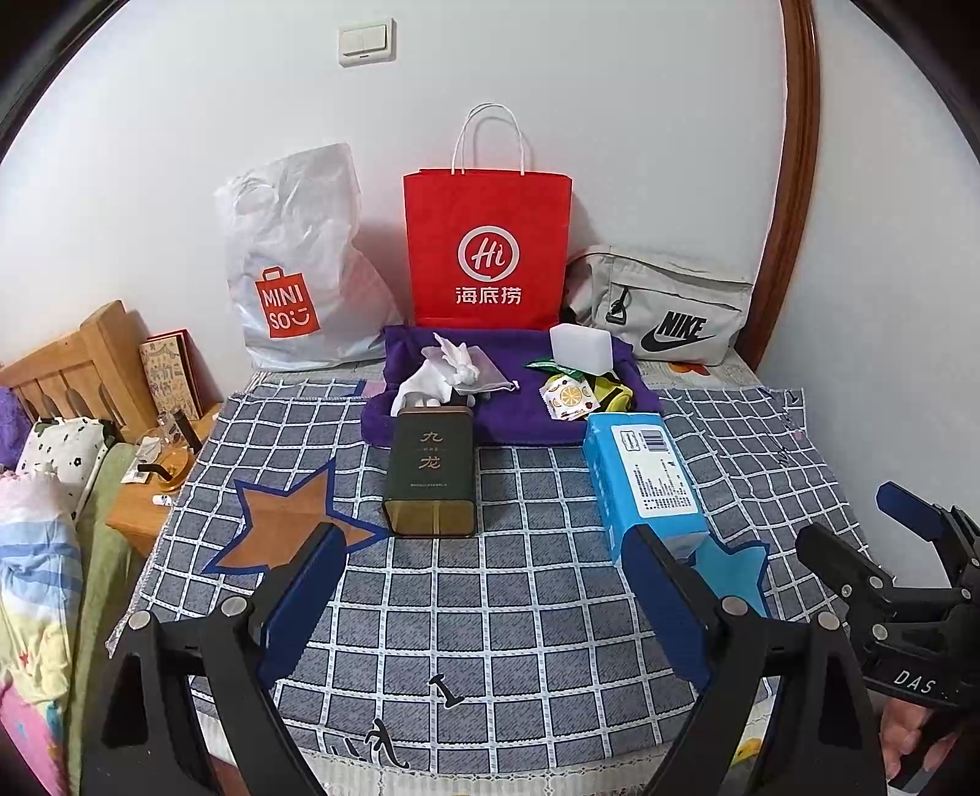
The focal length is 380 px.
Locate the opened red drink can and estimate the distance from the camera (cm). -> The camera can't see the opened red drink can from here.
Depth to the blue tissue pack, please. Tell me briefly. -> About 32.4 centimeters.
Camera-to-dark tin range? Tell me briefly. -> Estimated at 32.4 centimeters.
